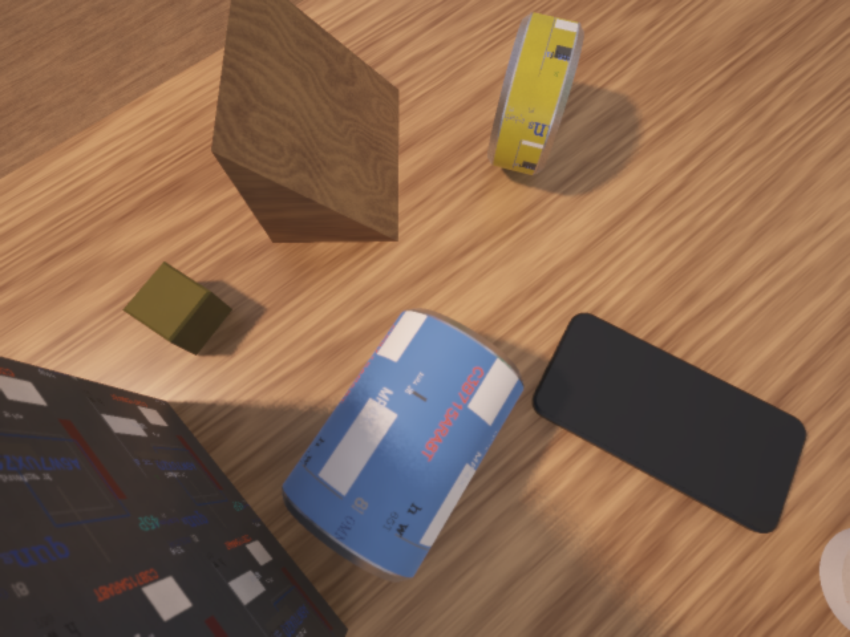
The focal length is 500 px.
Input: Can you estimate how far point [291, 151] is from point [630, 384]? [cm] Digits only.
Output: 22.7
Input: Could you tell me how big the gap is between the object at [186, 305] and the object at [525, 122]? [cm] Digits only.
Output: 17.8
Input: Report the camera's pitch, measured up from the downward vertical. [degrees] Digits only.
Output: 17
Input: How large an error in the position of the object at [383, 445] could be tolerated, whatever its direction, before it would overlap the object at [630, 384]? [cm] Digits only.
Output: 2.0
